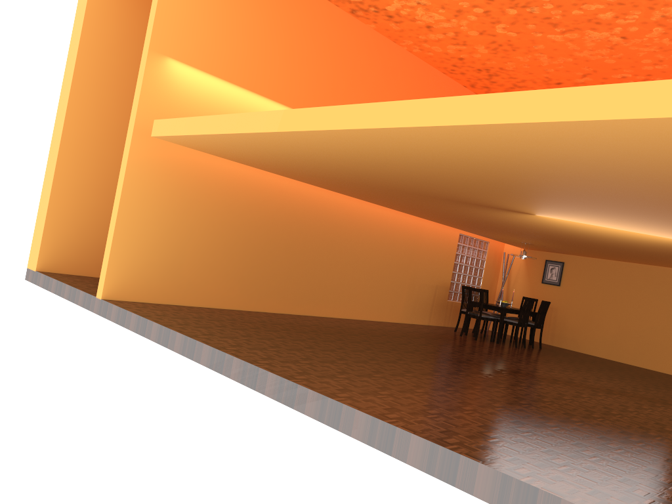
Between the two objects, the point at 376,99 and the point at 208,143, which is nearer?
the point at 208,143

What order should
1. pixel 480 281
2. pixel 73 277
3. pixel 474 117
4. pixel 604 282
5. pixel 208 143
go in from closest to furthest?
pixel 474 117, pixel 208 143, pixel 73 277, pixel 604 282, pixel 480 281

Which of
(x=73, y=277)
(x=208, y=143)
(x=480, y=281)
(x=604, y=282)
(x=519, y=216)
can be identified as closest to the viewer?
(x=208, y=143)

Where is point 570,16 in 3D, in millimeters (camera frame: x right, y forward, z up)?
(2787, 6914, 2795)

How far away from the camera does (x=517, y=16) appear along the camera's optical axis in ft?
23.5

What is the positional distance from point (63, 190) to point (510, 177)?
5.80 metres

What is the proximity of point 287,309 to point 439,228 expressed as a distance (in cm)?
350

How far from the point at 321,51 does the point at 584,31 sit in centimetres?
331

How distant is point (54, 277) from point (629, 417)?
6.39 m

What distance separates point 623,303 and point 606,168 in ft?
24.1

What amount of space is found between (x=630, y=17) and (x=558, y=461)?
562cm

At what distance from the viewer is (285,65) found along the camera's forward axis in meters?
7.34

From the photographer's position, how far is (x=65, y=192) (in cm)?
760

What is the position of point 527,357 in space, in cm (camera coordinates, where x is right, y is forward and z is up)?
(265, 804, -146)

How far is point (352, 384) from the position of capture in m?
4.13

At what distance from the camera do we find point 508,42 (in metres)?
7.98

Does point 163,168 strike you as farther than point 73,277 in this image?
No

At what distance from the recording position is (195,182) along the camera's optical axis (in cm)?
665

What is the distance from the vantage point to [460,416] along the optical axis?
3.78m

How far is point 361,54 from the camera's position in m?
8.26

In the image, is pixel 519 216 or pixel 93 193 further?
pixel 93 193

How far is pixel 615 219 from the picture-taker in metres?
5.56

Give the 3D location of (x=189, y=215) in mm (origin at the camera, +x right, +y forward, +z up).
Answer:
(-1668, 6648, 416)
